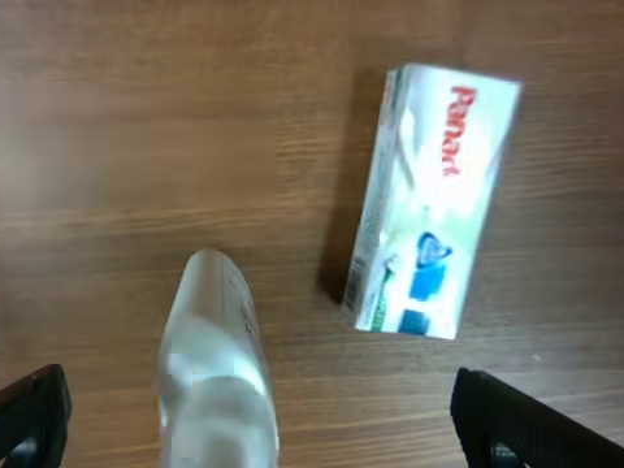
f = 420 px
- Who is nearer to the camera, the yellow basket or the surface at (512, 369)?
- yellow basket not visible
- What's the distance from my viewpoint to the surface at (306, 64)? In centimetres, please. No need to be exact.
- 19 centimeters
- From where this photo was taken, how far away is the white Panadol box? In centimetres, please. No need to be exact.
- 19 centimeters
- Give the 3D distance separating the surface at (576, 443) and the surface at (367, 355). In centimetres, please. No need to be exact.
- 17 centimeters
